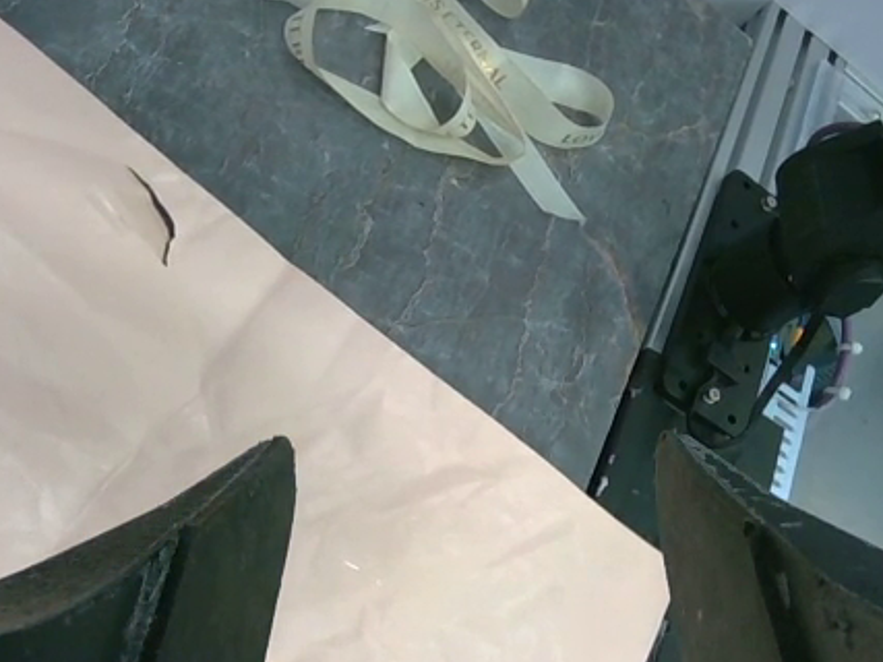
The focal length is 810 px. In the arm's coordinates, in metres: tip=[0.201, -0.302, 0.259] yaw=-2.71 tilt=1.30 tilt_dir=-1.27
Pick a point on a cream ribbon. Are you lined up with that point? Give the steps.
Cream ribbon: pixel (515, 92)
Where the gripper would land if lowered straight down: (251, 594)
Offset right in the image ≈ 0.132 m
Offset up in the image ≈ 0.313 m
Image right, in the arm's axes = (cos(yaw), sin(yaw)) = (cos(-2.71), sin(-2.71)) = (-0.908, -0.418)
Image up, in the arm's axes = (-sin(yaw), cos(yaw)) = (0.418, -0.908)
Move = offset right * image right + offset up * image up = 0.132 * (-0.908, -0.418) + 0.313 * (0.418, -0.908) = (0.011, -0.339) m
Target = tip + move = (0.201, -0.302) + (0.011, -0.339) = (0.212, -0.641) m
Distance to move = sqrt(0.011^2 + (-0.339)^2) = 0.339 m
Lined up (within 0.02 m)? 0.339 >= 0.02, so no
